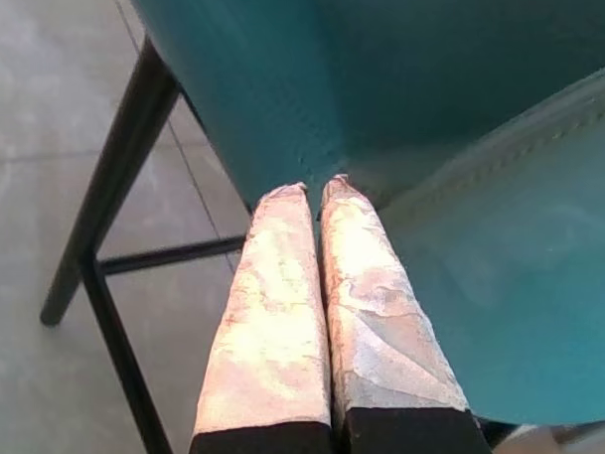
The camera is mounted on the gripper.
The distance from the camera to the point at [93, 93] is 107 cm.
The camera is separated from the point at [372, 142] by 27 cm.
Seen from the camera, of the point at [536, 268] and the point at [50, 394] the further one is the point at [50, 394].
The distance from the camera to the point at [321, 32] comes out to 30 cm.
The point at [79, 68] and the point at [536, 268] are 105 cm apart.
